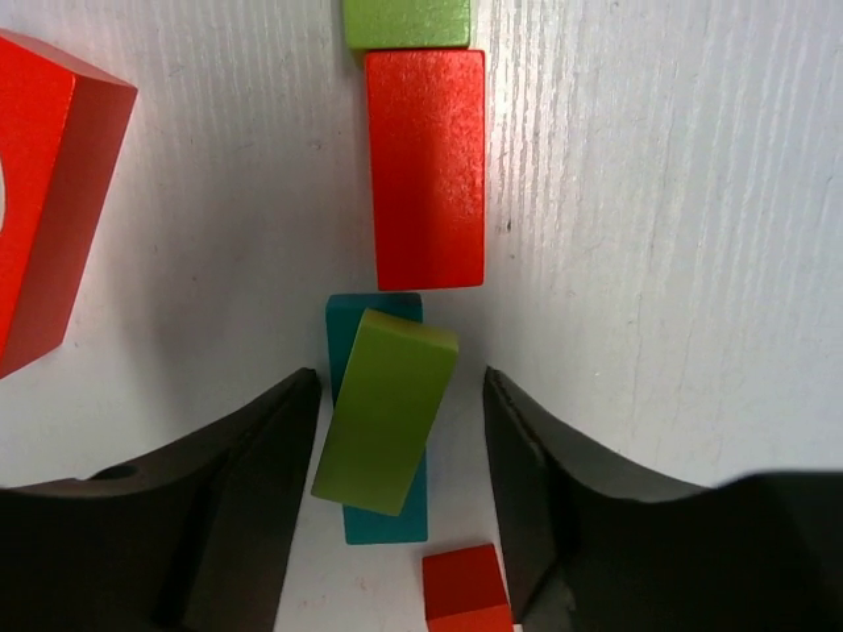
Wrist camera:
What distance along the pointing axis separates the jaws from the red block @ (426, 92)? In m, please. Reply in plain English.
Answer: Counting only the direction the gripper points, the red block @ (426, 92) is ahead of the jaw tips by 0.022 m.
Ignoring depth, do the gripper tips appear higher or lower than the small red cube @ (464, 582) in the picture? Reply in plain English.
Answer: The gripper tips are higher in the picture.
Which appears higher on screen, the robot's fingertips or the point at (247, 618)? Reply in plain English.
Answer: In the camera image, the robot's fingertips appear higher than the point at (247, 618).
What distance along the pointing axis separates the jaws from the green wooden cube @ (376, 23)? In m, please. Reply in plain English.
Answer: Counting only the direction the gripper points, the green wooden cube @ (376, 23) is ahead of the jaw tips by 0.028 m.
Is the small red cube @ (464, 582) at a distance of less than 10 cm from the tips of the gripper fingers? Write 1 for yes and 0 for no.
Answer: 1
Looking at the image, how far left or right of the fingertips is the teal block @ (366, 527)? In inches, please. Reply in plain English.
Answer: The TCP must translate sideways to align with the teal block @ (366, 527), by 0.4 in left.
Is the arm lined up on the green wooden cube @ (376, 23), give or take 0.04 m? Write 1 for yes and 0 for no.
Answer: 0
